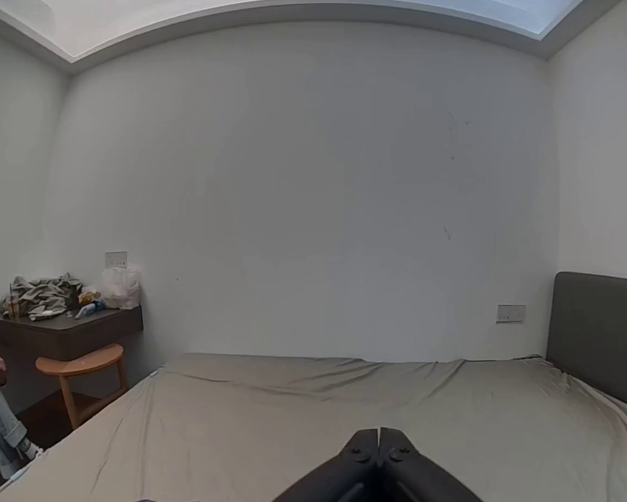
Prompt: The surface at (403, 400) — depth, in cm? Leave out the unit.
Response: 99.4

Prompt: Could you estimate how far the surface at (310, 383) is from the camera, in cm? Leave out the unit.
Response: 117.2

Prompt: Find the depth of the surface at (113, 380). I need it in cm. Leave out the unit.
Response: 119.8

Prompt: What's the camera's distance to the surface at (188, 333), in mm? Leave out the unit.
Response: 1555

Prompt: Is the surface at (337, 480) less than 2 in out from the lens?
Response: No.

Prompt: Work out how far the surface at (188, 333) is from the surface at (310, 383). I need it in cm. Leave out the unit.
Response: 76.3

